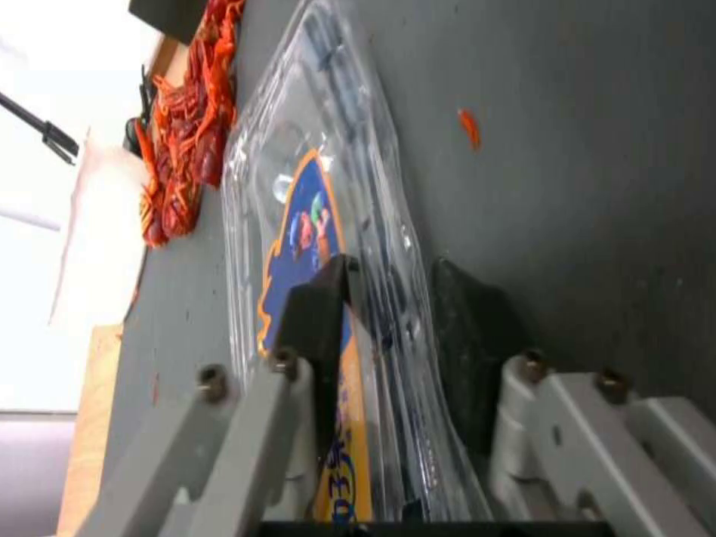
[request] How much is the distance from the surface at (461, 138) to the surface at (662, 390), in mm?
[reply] Roughly 84 mm.
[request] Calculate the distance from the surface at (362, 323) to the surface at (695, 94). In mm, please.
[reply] It's about 103 mm.
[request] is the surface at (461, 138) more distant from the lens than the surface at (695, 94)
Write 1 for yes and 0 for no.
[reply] 1
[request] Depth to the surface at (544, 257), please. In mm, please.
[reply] Depth: 106 mm.
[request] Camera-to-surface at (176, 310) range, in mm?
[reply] 358 mm, roughly.
